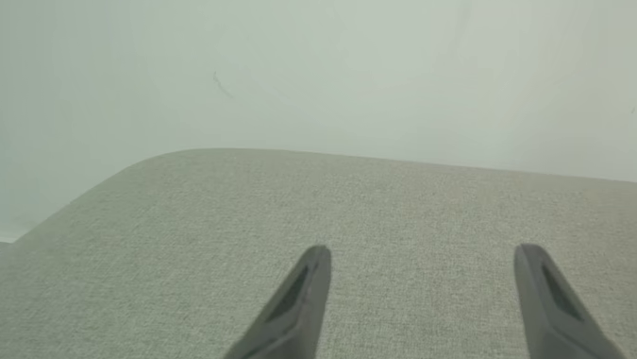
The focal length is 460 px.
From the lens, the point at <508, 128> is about 60.2 cm away.
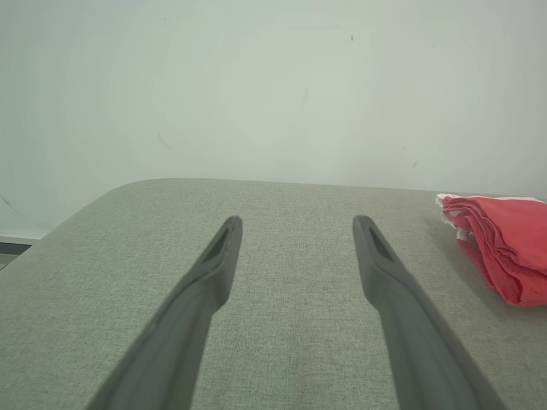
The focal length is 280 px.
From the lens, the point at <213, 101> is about 61.7 cm away.
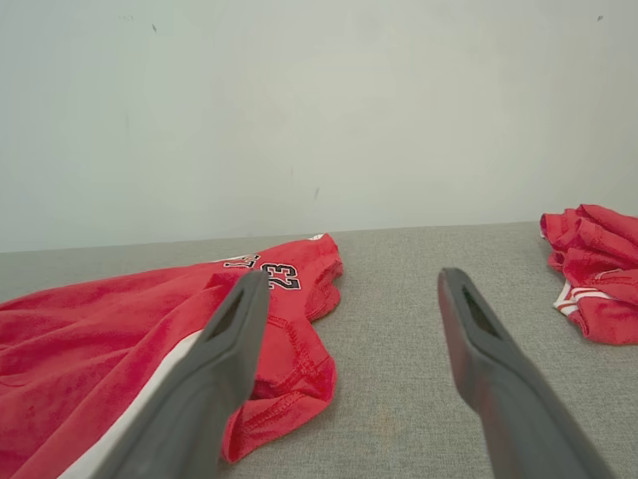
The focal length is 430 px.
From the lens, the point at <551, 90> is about 54.5 cm away.
